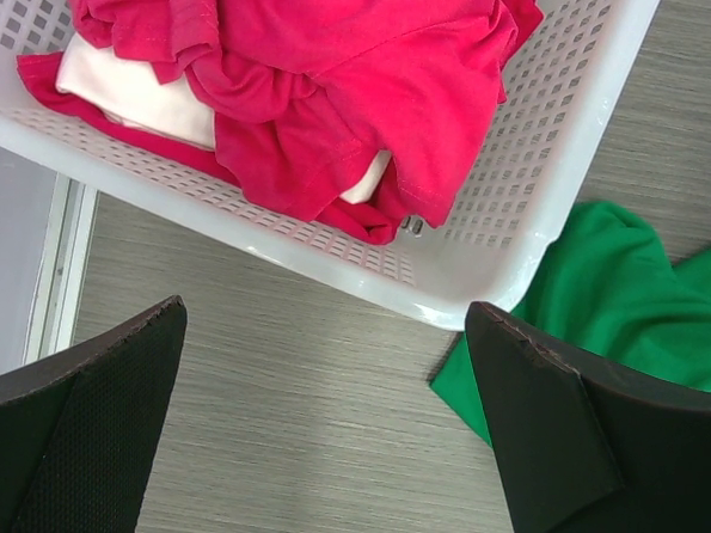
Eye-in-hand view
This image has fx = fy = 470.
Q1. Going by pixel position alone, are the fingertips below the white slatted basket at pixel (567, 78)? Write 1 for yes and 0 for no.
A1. 1

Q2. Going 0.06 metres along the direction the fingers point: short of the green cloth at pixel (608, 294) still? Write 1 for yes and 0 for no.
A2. 1

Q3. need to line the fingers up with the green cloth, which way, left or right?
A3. right

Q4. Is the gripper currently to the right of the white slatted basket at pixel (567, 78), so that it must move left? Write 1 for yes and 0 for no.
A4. 0

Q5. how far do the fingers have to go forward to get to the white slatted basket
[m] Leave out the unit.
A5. 0.146

